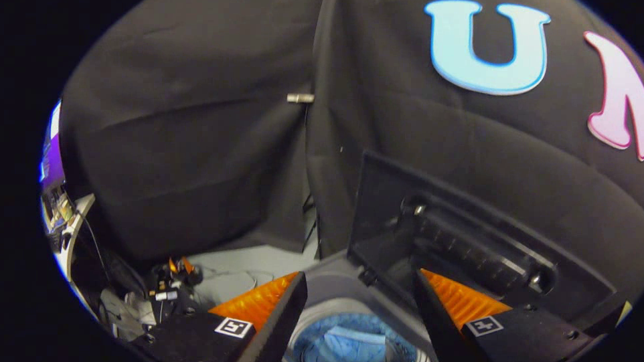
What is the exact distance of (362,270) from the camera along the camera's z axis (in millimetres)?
360

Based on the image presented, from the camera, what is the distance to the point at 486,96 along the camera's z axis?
351 mm

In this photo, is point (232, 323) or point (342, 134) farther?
point (342, 134)

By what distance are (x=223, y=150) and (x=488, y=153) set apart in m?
0.866

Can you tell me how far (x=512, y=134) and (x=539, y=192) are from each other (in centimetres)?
16.1

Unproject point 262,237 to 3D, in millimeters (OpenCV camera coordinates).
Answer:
(-324, 334, 1092)

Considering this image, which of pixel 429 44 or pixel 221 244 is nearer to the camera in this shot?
pixel 429 44

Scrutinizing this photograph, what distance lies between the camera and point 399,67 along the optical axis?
0.524 metres

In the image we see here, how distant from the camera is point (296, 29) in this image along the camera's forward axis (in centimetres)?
67.9

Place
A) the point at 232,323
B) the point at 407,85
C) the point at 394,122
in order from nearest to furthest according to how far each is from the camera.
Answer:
the point at 232,323 < the point at 407,85 < the point at 394,122

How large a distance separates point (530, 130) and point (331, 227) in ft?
2.836

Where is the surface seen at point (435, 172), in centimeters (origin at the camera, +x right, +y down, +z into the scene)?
(30.6, -2.8, 53.9)

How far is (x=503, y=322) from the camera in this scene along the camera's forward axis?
4.7 cm

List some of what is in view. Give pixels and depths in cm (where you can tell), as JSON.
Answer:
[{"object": "clothes", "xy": [347, 350]}, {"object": "washing machine lid", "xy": [464, 239]}, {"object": "small top-loading washing machine", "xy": [331, 287], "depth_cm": 34.8}, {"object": "pale floor", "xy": [244, 269], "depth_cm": 88.2}]

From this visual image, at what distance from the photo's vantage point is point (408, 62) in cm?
49.5

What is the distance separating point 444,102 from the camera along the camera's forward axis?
45.2 cm

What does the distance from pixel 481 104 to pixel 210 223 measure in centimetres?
111.2

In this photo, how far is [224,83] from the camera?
67.6 cm
